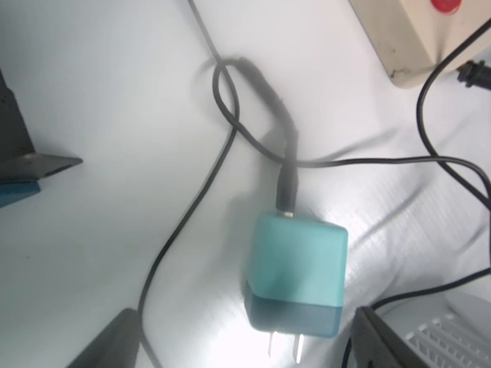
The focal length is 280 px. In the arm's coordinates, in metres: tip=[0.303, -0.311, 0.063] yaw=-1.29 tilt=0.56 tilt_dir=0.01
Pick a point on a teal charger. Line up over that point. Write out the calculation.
Teal charger: pixel (296, 267)
Where the gripper would land: (228, 272)
Error right in the image ≈ 0.026 m
Error up in the image ≈ 0.008 m
Image right, in the arm's axes = (cos(yaw), sin(yaw)) = (cos(-1.29), sin(-1.29)) = (0.277, -0.961)
Image up, in the arm's axes = (-sin(yaw), cos(yaw)) = (0.961, 0.277)
Move = error right · image right + error up · image up = 0.026 · (0.277, -0.961) + 0.008 · (0.961, 0.277) = (0.015, -0.023) m
Target = tip + move = (0.303, -0.311) + (0.015, -0.023) = (0.318, -0.334) m
Length of the move = √(0.015² + (-0.023)²) = 0.027 m
Lined up before moving (within 0.02 m)? 0.027 ≥ 0.02, so no
